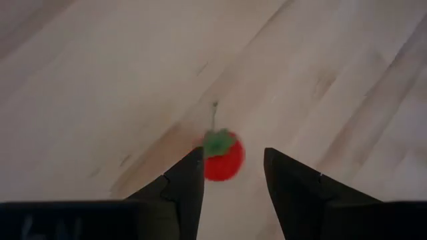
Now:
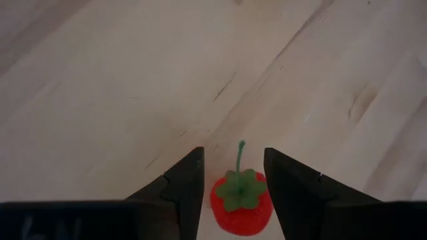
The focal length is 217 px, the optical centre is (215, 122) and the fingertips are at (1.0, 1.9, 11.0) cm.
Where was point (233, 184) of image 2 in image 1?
[210, 141]
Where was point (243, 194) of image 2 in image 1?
[218, 147]
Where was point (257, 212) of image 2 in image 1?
[228, 156]
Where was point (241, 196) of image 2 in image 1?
[217, 148]
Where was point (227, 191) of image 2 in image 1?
[206, 146]
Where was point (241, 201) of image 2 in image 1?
[216, 151]
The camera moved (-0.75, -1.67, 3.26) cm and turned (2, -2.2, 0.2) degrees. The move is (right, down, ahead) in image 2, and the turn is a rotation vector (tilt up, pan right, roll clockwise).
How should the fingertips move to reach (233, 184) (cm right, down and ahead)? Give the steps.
In image 1: (210, 141)
Lens distortion: small
With the camera's turn undone = (210, 141) rotated by (-2, 2.2, -0.2) degrees = (218, 149)
Shift in y = 149 - 184 = -35 px
Pixels from centre = 149 - 122 = 27 px
Depth = (focal length * move down - pixels from centre * move ahead) / shift = (217 * (-1.67) - 27 * 3.26) / (-35) = (-362.39 - 88.02) / (-35) = -450.41 / (-35) = 12.9 cm
Right of the camera = (x - centre x) * depth / focal length = (233 - 215) * 12.9 / 217 = 1.1 cm
Down from the camera = (y - centre y) * depth / focal length = (184 - 122) * 12.9 / 217 = 3.7 cm
From the fingertips = (right, down, depth) - fingertips = (1.1, 3.7, 12.9) - (1.0, 1.9, 11.0) = (0.1, 1.8, 1.9) cm
Would closing now pinch that exact spot? no
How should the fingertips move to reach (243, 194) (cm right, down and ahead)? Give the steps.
In image 1: (218, 147)
Lens distortion: small
With the camera's turn undone = (218, 147) rotated by (-2, 2.2, -0.2) degrees = (226, 155)
Shift in y = 155 - 194 = -39 px
Pixels from centre = 155 - 122 = 33 px
Depth = (focal length * move down - pixels from centre * move ahead) / shift = (217 * (-1.67) - 33 * 3.26) / (-39) = (-362.39 - 107.58) / (-39) = -469.97 / (-39) = 12.1 cm
Right of the camera = (x - centre x) * depth / focal length = (243 - 215) * 12.1 / 217 = 1.6 cm
Down from the camera = (y - centre y) * depth / focal length = (194 - 122) * 12.1 / 217 = 4.0 cm
From the fingertips = (right, down, depth) - fingertips = (1.6, 4.0, 12.1) - (1.0, 1.9, 11.0) = (0.6, 2.1, 1.1) cm
Would closing now pinch that exact spot? no
